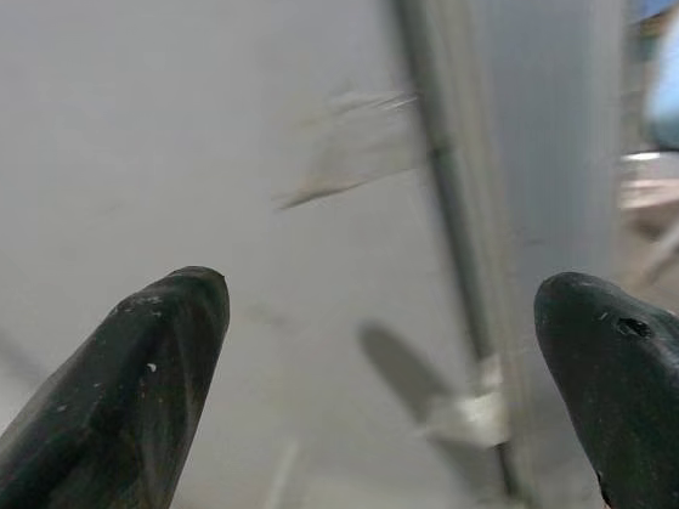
**Question:** Between point (648, 327) and point (561, 388), which is further from where the shot was taken?
A. point (561, 388) B. point (648, 327)
**Answer:** A

**Question:** Depth to point (122, 323), please.
A. 3.3 cm B. 4.9 cm C. 7.2 cm
**Answer:** C

**Question:** Estimate the real-world distance between point (97, 354) and point (214, 320).
A. 1.5 cm B. 3.0 cm
**Answer:** B

**Question:** please estimate depth for point (97, 354)
A. 4.5 cm B. 6.7 cm
**Answer:** B

**Question:** Any idea how far point (648, 327) is from point (122, 323)?
A. 3.8 cm B. 7.5 cm
**Answer:** B

**Question:** Camera distance of point (592, 451)?
A. 8.3 cm B. 3.8 cm
**Answer:** A

**Question:** In the actual world, point (543, 312) is how far from point (561, 388)?
**Answer:** 1.5 cm

**Question:** Where along the depth axis is point (543, 312), counting from the camera?
A. 2.2 cm B. 6.0 cm C. 9.9 cm D. 3.6 cm
**Answer:** C

